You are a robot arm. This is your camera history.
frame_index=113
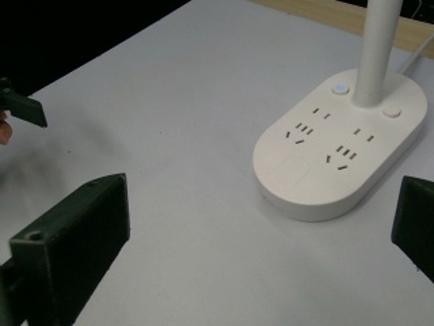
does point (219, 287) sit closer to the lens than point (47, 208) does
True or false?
True.

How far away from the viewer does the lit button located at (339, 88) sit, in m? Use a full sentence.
The estimated depth of the lit button located at (339, 88) from the camera is 0.279 m.

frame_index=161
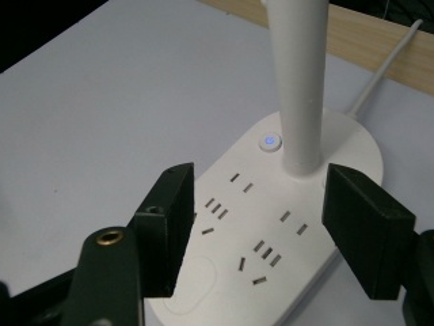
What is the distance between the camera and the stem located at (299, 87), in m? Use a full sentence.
The camera sees the stem located at (299, 87) at a depth of 0.127 m.

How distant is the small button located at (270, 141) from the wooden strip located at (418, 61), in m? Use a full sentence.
The wooden strip located at (418, 61) and the small button located at (270, 141) are 0.187 m apart.

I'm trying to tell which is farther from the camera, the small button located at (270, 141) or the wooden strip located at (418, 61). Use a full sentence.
In this photo, of the small button located at (270, 141) and the wooden strip located at (418, 61), the more distant one is the wooden strip.

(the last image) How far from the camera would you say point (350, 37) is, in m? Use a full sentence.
Point (350, 37) appears at a camera distance of 0.311 m.

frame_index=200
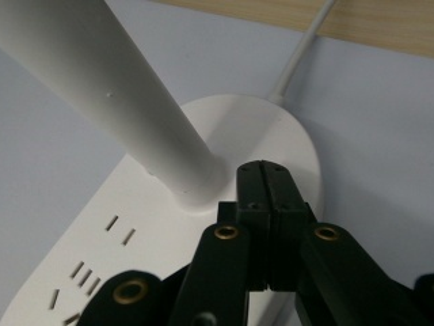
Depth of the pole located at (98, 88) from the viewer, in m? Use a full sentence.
The pole located at (98, 88) is at a depth of 0.067 m.

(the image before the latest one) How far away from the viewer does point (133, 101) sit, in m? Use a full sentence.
The photo places point (133, 101) at a depth of 0.319 m.

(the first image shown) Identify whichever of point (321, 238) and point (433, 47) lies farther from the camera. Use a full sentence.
Depth comparison of point (321, 238) and point (433, 47): the farther is point (433, 47).

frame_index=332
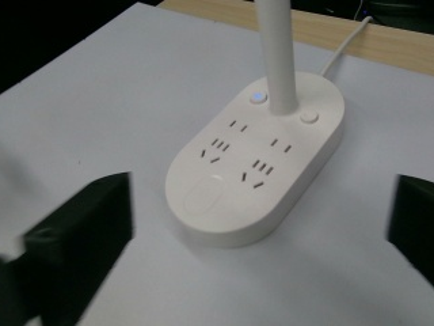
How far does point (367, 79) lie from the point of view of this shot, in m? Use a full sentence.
The estimated depth of point (367, 79) from the camera is 0.288 m.

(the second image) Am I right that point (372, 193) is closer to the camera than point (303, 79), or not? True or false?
True.

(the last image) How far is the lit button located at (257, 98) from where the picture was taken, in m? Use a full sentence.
The camera sees the lit button located at (257, 98) at a depth of 0.264 m.

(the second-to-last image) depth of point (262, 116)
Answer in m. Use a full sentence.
The distance between the camera and point (262, 116) comes out to 0.137 m.

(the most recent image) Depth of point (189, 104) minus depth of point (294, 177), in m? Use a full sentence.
Relative to point (294, 177), point (189, 104) is further back by 0.127 m.

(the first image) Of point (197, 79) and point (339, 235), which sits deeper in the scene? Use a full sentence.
In terms of distance to the camera, between point (197, 79) and point (339, 235) the larger belongs to point (197, 79).

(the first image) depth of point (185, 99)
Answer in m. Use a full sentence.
The depth of point (185, 99) is 0.381 m.

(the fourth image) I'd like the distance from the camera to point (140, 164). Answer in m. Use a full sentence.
Along the camera's viewing axis, point (140, 164) is 0.299 m out.

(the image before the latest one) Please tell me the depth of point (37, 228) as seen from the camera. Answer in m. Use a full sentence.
The range from the camera to point (37, 228) is 0.193 m.

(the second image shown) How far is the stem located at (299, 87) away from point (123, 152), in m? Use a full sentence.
The distance separating the stem located at (299, 87) and point (123, 152) is roughly 0.200 m.

